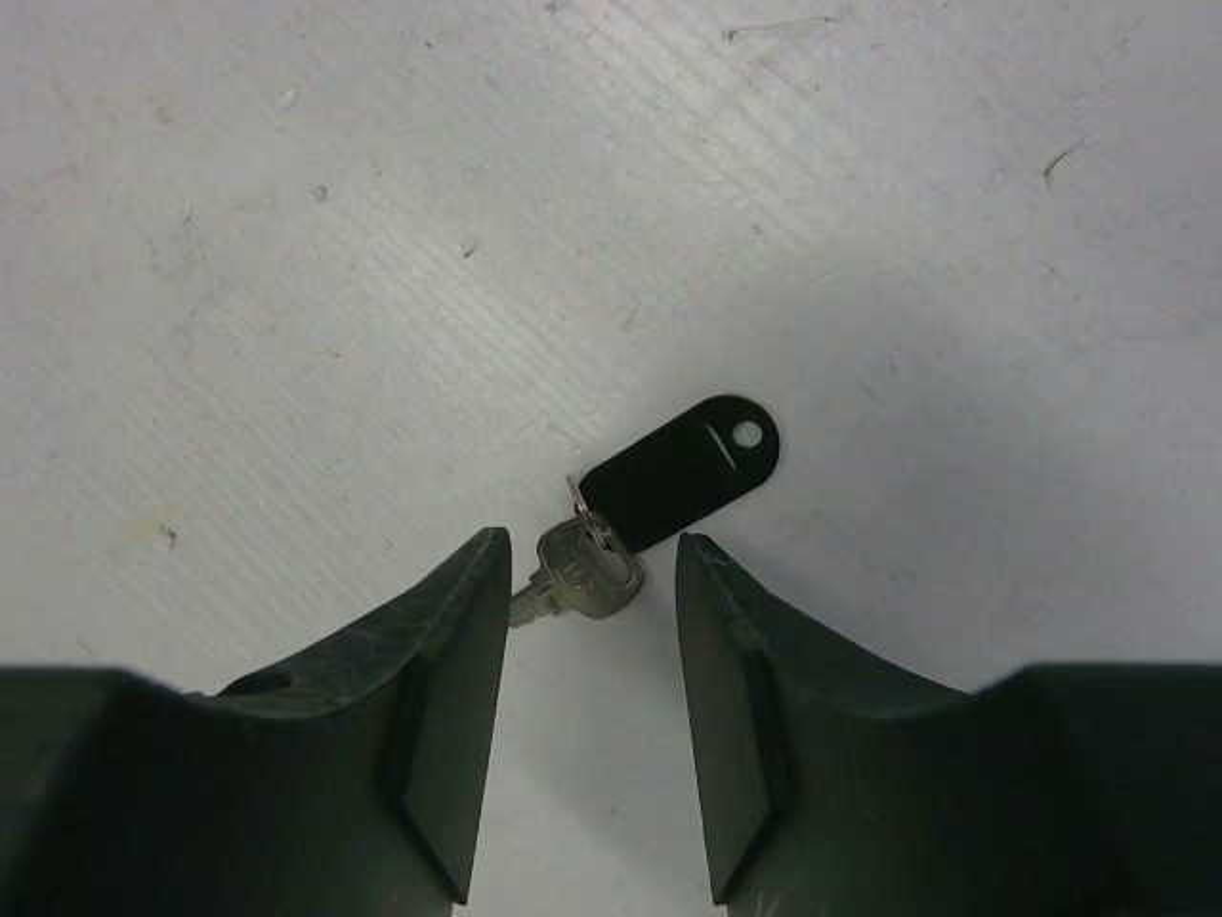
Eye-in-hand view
Query: To pick up the dark tag at 715,453, how wide is it across? Tell me briefly.
Result: It's about 0.8 inches across.
Query: Actual length of the dark tag at 715,453, please. Tell me briefly.
Result: Somewhere around 1.7 inches.
Query: Tell me how far it is between the dark tag at 715,453 and the silver key at 583,577. Tell me briefly.
Result: Around 1.7 inches.
